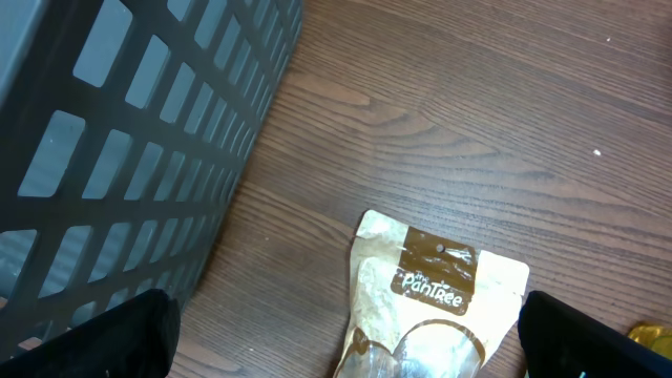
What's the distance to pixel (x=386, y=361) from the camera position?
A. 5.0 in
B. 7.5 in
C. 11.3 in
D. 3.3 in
C
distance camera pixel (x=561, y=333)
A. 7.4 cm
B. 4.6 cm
A
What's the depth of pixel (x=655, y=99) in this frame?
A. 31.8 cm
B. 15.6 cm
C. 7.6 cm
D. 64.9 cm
A
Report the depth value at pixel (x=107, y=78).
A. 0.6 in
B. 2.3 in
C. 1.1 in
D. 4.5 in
D
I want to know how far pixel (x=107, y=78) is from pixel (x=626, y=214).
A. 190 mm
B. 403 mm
B
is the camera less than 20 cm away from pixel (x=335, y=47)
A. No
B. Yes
A
